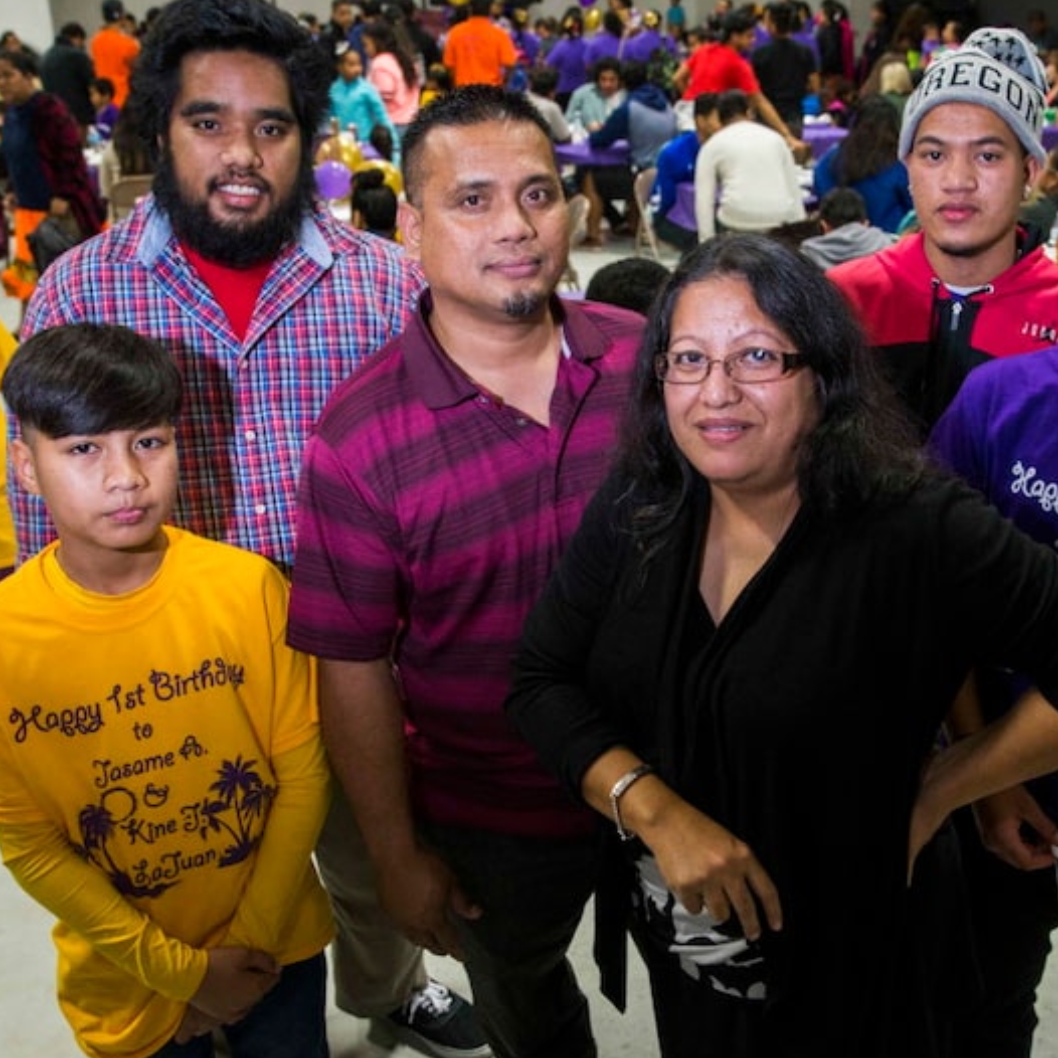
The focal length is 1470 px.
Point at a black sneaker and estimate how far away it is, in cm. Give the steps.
Pixel: (437, 1026)
Opposite edges: (377, 1018), (489, 1046)
Size in the image = √((489 - 377)² + (1046 - 1018)²) = 115 px
True size ≈ 19.4 cm
Depth = focal length · true size / size in the image = 1470 · 19.4 / 115 = 248.0 cm
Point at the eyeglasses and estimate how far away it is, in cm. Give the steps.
Pixel: (731, 365)
Opposite edges: (654, 367), (805, 361)
Size in the image = √((805 - 654)² + (367 - 361)²) = 151 px
True size ≈ 15.1 cm
Depth = focal length · true size / size in the image = 1470 · 15.1 / 151 = 147.0 cm
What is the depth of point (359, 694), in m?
1.808
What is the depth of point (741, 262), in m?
1.485
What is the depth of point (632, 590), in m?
1.535
